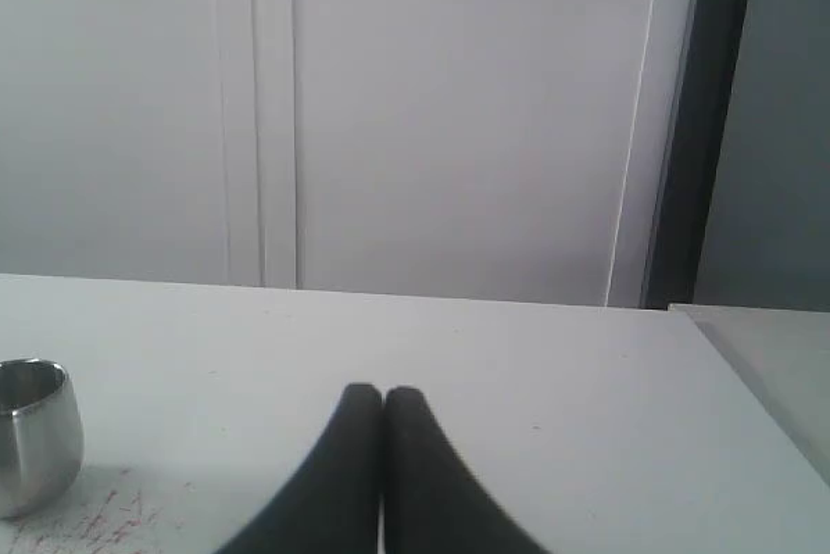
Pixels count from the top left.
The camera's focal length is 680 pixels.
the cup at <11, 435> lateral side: Left.
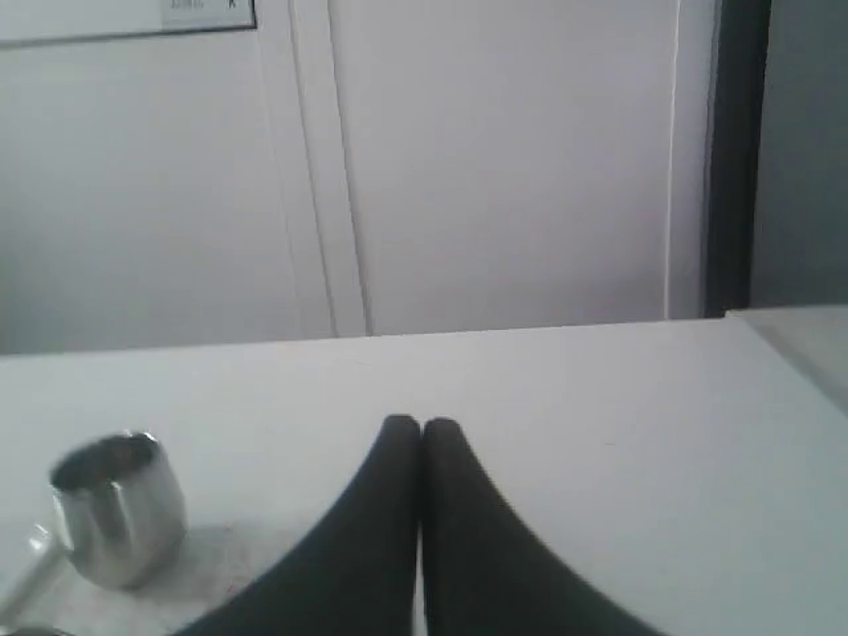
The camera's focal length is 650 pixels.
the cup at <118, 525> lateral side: Left.
